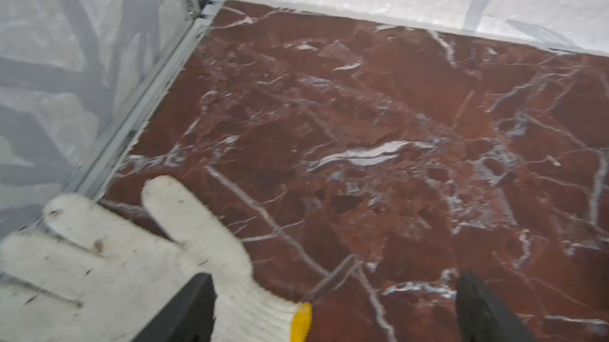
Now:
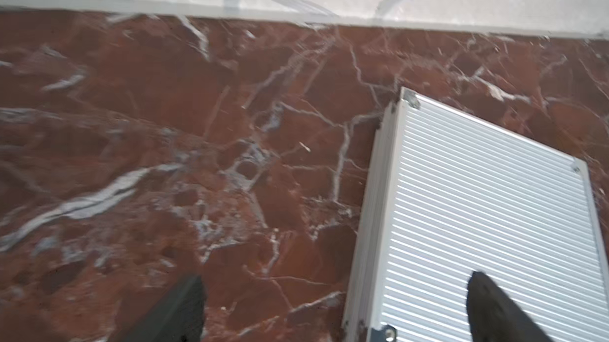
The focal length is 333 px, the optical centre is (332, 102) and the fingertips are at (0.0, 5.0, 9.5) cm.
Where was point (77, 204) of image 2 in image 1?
[356, 154]
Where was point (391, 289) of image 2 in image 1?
out of view
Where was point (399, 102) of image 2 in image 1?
out of view
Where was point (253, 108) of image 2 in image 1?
[498, 114]
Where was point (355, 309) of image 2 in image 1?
out of view
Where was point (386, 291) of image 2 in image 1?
out of view
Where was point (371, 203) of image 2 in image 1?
out of view
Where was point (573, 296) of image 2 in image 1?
out of view
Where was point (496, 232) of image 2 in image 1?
out of view
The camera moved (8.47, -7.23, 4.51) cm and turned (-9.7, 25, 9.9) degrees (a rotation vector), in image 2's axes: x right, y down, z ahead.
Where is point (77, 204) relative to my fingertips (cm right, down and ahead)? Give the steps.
Same point in image 1: (356, 154)
Lens distortion: small
Corrected for the turn = (356, 154) rotated by (9.7, -25, -9.9) degrees = (210, 106)
Shift in x = 210 - 77 = 133 px
Pixels from centre = 210 - 332 = -122 px
Depth = (focal length * move right - pixels from centre * move ahead) / shift = (333 * 8.47 - (-122) * 4.51) / 133 = (2820.51 - (-550.22)) / 133 = 3370.73 / 133 = 25.3 cm
Right of the camera ≈ -19.5 cm
Down from the camera ≈ 7.3 cm
From the fingertips = (right, down, depth) - fingertips = (-19.5, 7.3, 25.3) - (0.0, 5.0, 9.5) = (-19.5, 2.3, 15.8) cm
Is that point where the fingertips would close? no
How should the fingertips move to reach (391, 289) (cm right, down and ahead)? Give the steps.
Same point in image 1: out of view, so can't triangulate
Depth by eye ≈ 22.6 cm
Right of the camera ≈ 4.0 cm
Down from the camera ≈ 11.9 cm
From the fingertips = (right, down, depth) - fingertips = (4.0, 11.9, 22.6) - (0.0, 5.0, 9.5) = (4.0, 6.9, 13.1) cm
Is that point where the fingertips would close? no
